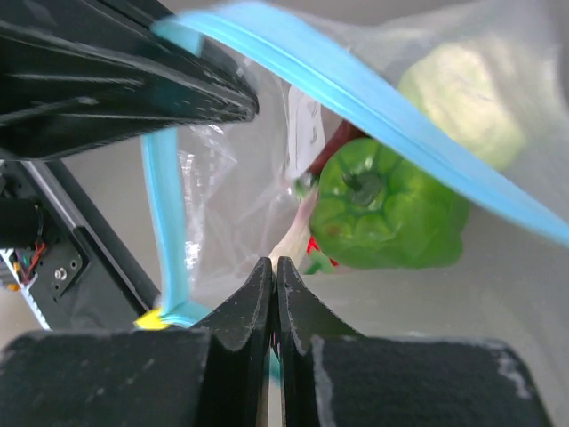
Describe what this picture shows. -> Black gripper parts are close to an open clear plastic bag with a light blue rim, which has a green bell pepper and other red and pale items inside.
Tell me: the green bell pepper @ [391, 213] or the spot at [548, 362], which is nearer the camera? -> the green bell pepper @ [391, 213]
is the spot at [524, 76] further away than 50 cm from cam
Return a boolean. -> false
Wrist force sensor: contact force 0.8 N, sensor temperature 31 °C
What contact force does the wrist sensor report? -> The wrist sensor reports a contact force of 0.8 N.
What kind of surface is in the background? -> A plain greyish surface
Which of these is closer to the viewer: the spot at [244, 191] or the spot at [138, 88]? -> the spot at [138, 88]
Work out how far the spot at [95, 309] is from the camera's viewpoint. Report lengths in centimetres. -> about 40.3 cm
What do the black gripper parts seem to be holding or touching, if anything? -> They seem to be at the light blue rim of a clear plastic bag.
